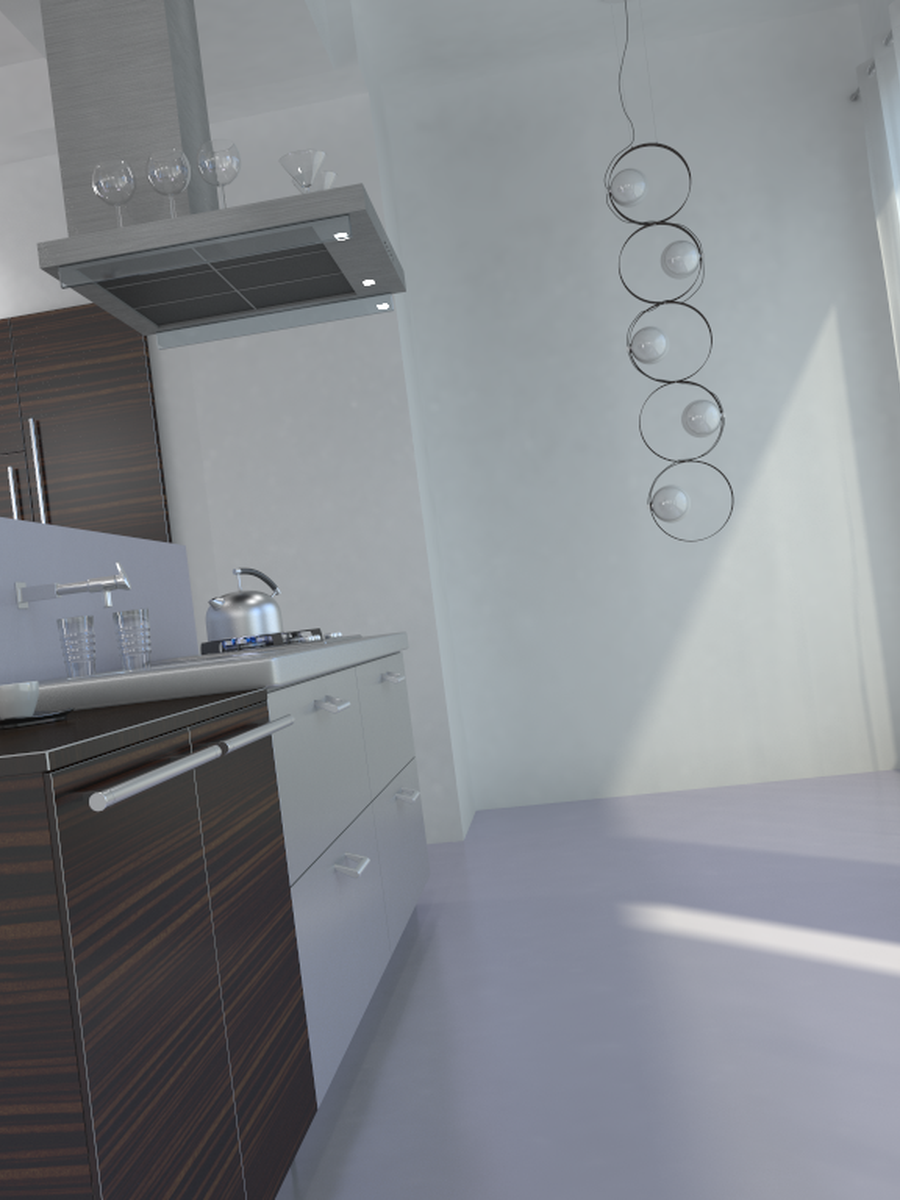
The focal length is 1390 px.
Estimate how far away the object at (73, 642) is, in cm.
268.9
